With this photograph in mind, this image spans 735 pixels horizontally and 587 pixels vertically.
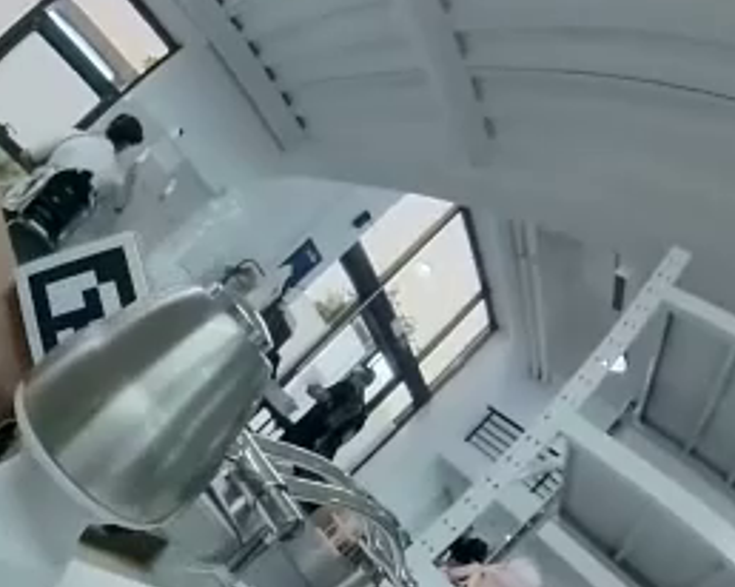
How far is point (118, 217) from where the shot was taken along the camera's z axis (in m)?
2.660

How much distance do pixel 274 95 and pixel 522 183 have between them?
7.111ft

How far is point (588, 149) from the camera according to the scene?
2072 mm

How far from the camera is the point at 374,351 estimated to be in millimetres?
5420

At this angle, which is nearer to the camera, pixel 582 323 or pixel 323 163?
pixel 323 163

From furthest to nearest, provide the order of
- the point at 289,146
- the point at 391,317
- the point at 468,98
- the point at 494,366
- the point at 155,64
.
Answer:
the point at 494,366, the point at 391,317, the point at 289,146, the point at 155,64, the point at 468,98

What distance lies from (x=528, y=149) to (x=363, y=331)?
324.7cm

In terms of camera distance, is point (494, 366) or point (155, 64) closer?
point (155, 64)

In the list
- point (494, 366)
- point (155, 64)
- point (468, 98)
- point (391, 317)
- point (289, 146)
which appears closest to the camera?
point (468, 98)

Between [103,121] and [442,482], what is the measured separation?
19.422 ft

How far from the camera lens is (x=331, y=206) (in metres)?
4.303

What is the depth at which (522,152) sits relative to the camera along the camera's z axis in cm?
237.8

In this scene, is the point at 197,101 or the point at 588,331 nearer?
the point at 197,101

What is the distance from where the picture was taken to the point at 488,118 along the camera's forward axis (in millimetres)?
2387

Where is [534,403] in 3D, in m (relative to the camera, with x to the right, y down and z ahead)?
(2.637, 1.566, 6.686)

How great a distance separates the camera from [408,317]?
18.160 ft

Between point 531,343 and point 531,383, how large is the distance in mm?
846

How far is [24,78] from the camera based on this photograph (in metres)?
2.578

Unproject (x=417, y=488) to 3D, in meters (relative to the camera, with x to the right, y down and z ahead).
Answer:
(0.808, 2.664, 5.746)

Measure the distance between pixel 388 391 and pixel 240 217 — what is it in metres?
3.121

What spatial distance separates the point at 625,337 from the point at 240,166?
10.967ft

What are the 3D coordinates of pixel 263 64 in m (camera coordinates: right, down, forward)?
(-0.707, -1.823, 3.341)

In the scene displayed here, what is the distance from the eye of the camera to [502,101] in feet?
7.349
